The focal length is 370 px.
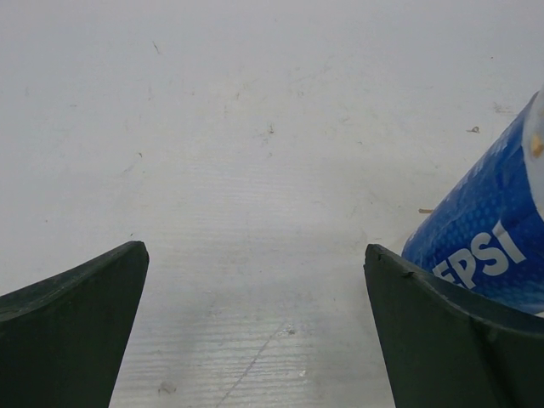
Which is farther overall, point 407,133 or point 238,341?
point 407,133

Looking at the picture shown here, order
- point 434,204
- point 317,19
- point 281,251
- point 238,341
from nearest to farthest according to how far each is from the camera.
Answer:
point 238,341 → point 281,251 → point 434,204 → point 317,19

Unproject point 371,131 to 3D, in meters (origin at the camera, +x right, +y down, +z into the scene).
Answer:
(0.077, -0.056, 0.287)

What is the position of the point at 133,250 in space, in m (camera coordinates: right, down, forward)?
(-0.051, 0.017, 0.135)

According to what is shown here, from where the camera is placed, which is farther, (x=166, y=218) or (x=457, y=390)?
(x=166, y=218)

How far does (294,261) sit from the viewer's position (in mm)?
227

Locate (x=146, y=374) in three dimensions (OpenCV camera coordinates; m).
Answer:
(-0.066, 0.089, 0.190)

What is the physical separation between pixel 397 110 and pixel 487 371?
0.865ft

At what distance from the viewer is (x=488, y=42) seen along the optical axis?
354 mm

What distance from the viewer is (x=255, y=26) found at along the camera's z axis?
345 millimetres

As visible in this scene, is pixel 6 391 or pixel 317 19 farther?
pixel 317 19

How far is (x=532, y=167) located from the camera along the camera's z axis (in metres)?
0.089

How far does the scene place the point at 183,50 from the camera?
32.3 cm

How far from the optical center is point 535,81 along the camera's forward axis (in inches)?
12.93

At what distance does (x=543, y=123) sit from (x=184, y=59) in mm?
288

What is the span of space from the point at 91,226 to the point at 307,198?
141mm

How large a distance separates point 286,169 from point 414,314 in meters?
0.174

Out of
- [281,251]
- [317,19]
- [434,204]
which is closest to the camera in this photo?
[281,251]

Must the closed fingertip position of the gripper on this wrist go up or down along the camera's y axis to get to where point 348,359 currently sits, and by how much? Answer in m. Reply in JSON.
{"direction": "down", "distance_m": 0.066}

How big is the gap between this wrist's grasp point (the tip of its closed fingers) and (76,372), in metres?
0.075

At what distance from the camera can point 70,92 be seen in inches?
11.39

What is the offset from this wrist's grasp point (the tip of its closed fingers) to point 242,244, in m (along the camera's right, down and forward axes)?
(-0.011, 0.007, 0.082)

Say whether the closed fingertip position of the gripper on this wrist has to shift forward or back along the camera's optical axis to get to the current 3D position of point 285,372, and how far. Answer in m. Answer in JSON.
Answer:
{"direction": "forward", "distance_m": 0.045}

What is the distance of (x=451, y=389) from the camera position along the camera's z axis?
80mm

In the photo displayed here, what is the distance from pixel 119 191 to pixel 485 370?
0.760 ft

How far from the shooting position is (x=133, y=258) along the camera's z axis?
13.4cm

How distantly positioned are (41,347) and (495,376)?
0.093m
